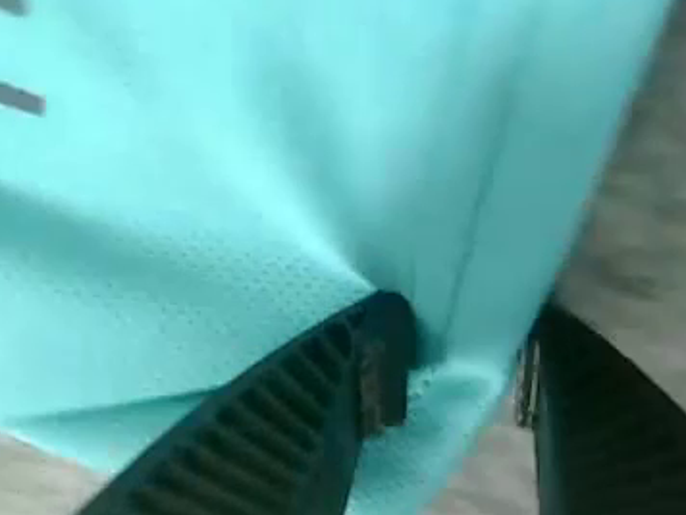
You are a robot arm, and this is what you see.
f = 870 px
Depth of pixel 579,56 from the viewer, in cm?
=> approximately 8.8 cm
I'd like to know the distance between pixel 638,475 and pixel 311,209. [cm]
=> approximately 5.0 cm
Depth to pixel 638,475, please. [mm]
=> approximately 91 mm
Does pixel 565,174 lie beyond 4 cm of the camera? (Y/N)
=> Y
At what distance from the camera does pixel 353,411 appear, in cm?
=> approximately 11.5 cm
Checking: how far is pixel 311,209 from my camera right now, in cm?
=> approximately 11.1 cm
